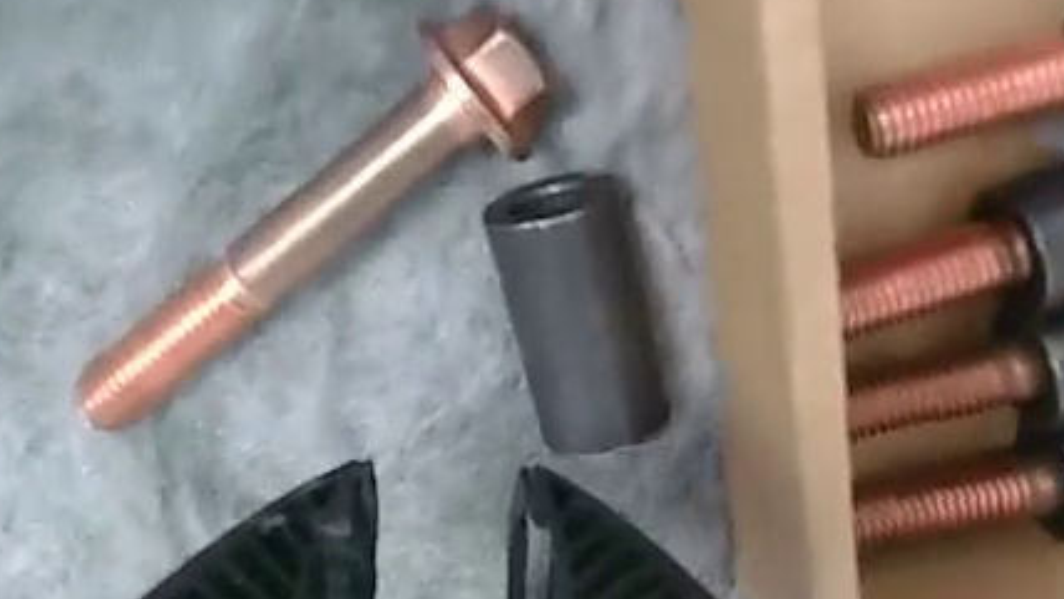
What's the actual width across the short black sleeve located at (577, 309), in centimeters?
1.8 centimeters wide.
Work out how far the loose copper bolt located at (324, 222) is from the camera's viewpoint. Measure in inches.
Roughly 5.5 inches.
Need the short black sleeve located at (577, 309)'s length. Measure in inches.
1.4 inches or so.
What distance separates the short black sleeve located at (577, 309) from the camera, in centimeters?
It's roughly 14.0 centimeters from the lens.
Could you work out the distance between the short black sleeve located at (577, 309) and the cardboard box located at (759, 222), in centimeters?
~2.7 centimeters
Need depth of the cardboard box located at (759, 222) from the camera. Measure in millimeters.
121 millimeters from the camera.
